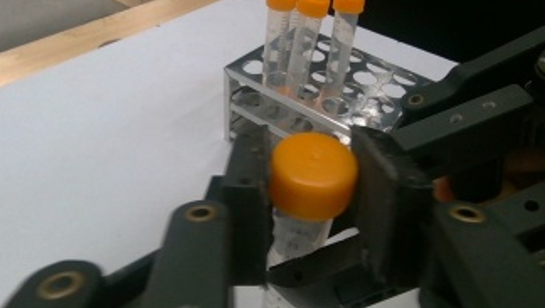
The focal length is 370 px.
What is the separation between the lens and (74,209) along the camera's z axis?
10.12 inches

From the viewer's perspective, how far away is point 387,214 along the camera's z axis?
75mm

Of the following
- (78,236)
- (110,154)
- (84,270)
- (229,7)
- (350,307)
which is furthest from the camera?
(229,7)

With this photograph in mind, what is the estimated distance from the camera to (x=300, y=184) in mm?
87

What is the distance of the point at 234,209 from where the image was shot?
7.6 cm

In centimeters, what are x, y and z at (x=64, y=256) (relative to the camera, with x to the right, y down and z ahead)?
(-13.2, 6.5, 23.1)

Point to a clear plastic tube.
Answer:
[298,236]

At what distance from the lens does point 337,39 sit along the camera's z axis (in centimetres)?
26.5

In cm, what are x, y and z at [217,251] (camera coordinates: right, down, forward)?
(-0.9, 1.6, 6.1)

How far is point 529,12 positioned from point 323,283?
994mm

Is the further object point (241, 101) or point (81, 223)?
point (241, 101)

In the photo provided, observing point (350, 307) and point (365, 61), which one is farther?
point (365, 61)

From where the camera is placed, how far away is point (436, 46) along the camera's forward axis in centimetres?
102.3

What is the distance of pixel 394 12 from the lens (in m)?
1.058

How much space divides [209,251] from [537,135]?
0.349ft

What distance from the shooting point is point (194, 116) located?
1.118ft

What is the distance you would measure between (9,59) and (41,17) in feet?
5.830
